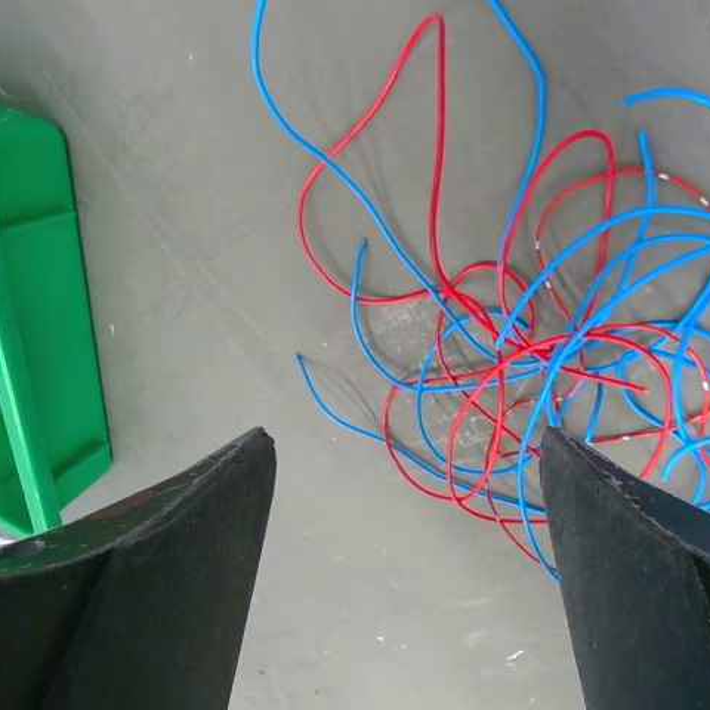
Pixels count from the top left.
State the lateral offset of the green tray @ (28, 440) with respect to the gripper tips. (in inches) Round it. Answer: Left 8 in.
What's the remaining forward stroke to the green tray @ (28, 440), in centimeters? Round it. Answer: 8 cm.
